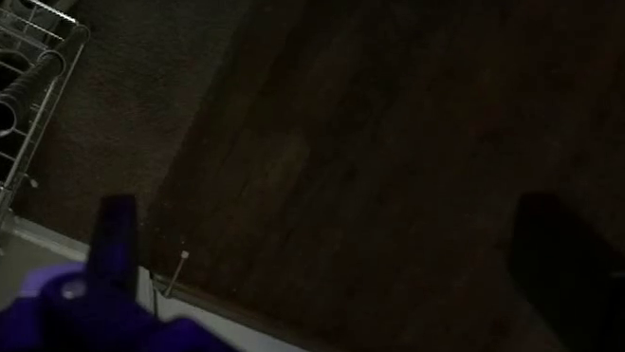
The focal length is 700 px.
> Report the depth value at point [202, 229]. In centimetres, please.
114.9 centimeters
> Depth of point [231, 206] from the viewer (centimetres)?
115.1 centimeters
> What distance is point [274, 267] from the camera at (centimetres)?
119.7 centimeters
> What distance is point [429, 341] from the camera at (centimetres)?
130.0 centimeters
